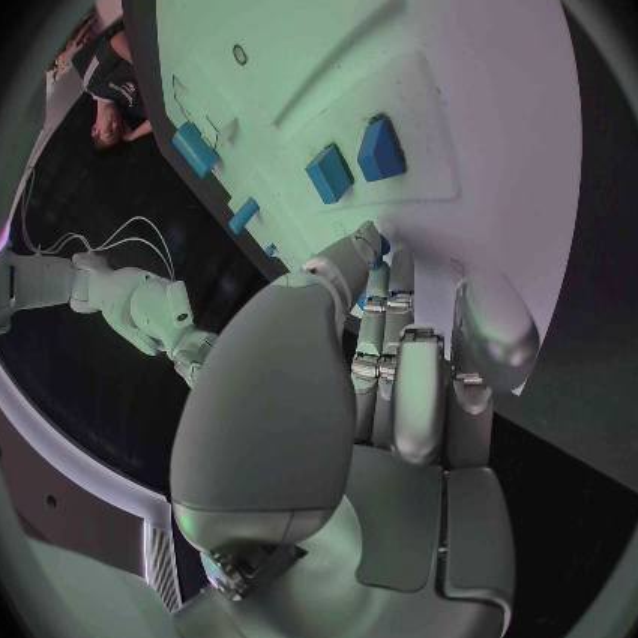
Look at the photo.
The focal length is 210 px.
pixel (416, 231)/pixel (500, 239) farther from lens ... pixel (416, 231)
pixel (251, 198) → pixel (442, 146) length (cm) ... 20
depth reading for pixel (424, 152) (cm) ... 7
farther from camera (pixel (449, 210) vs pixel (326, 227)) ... pixel (326, 227)
